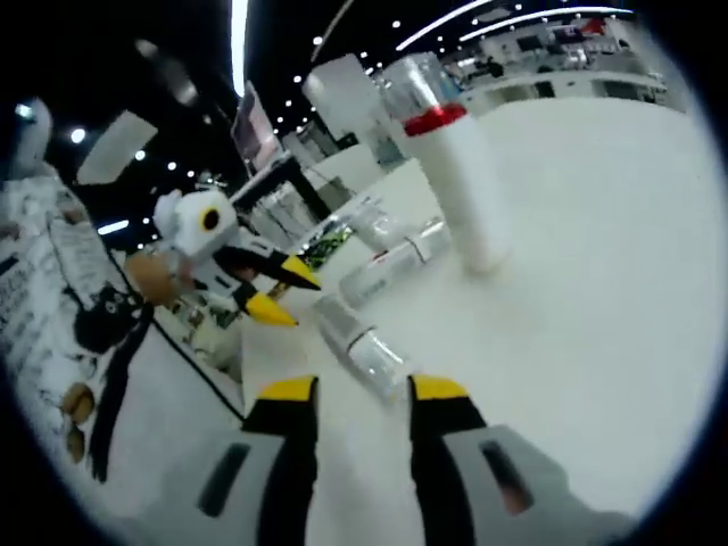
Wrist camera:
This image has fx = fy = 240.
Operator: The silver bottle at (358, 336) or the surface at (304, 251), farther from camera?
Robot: That's the surface at (304, 251).
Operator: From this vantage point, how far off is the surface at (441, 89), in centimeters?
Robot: I'd estimate 10.7 centimeters.
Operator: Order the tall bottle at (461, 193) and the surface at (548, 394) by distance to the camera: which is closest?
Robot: Should be the surface at (548, 394).
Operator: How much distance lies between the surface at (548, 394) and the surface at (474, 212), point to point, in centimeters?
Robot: About 12.5 centimeters apart.
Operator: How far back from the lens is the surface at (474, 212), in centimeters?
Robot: About 14.6 centimeters from the camera.
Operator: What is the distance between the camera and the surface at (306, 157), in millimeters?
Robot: About 4355 millimeters.
